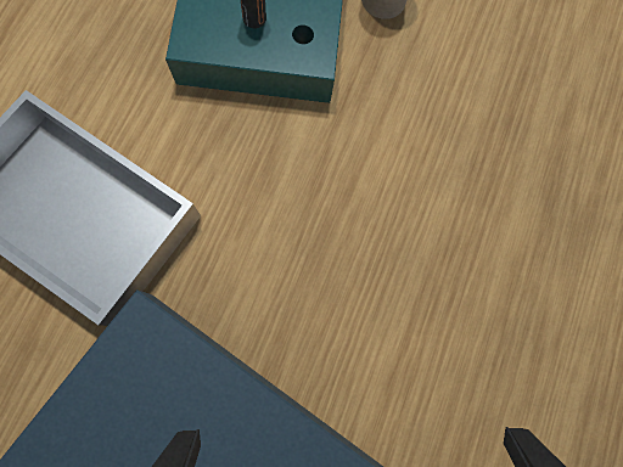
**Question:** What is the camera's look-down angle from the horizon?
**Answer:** 77 degrees

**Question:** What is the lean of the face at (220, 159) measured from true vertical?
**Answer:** 90 degrees

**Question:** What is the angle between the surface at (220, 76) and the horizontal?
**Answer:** 90 degrees

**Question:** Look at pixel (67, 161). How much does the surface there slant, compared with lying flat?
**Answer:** 0 degrees

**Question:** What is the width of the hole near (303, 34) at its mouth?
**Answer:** 0.01 m

